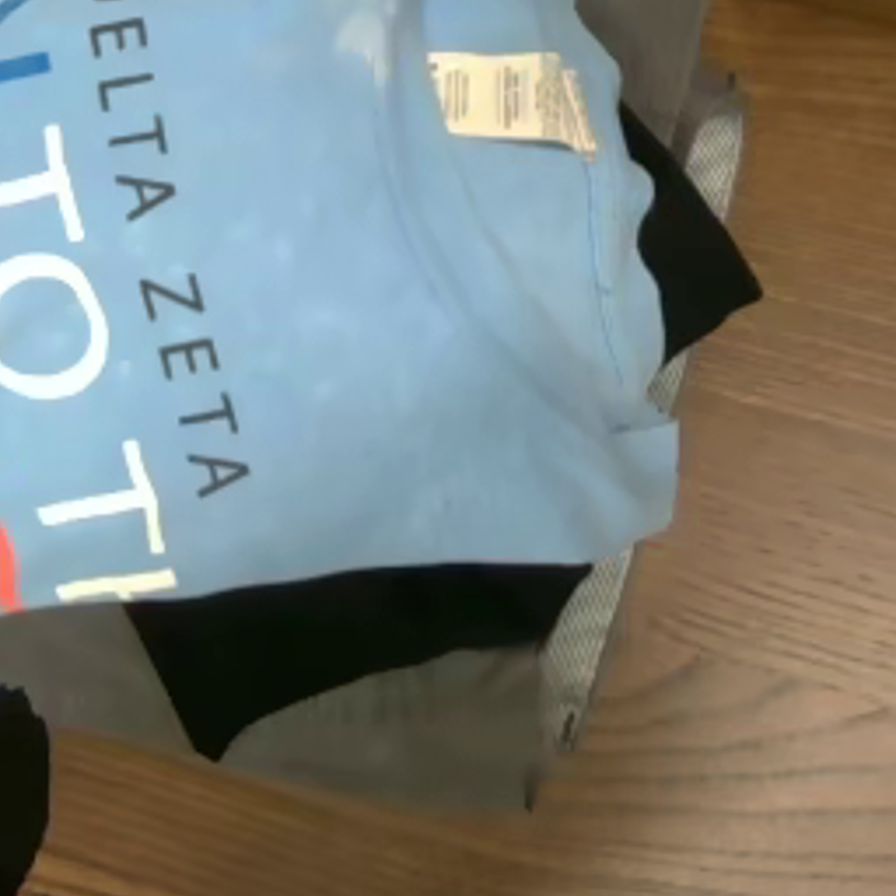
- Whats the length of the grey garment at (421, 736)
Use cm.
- I'd say 8.9 cm.
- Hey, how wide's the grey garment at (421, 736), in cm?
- The grey garment at (421, 736): about 3.8 cm.
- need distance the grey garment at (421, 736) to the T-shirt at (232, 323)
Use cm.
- About 13.4 cm.
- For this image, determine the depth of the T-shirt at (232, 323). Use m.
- Depth: 0.294 m.
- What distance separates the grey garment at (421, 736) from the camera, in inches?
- The depth is 13.2 in.
